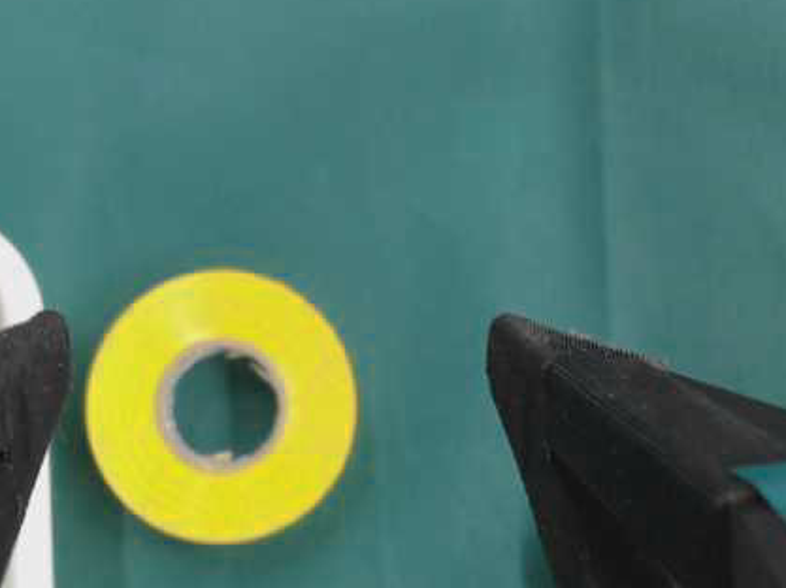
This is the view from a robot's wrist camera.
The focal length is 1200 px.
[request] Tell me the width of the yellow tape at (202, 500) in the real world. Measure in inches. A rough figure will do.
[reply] 3 in
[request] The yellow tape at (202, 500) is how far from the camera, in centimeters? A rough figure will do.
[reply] 33 cm
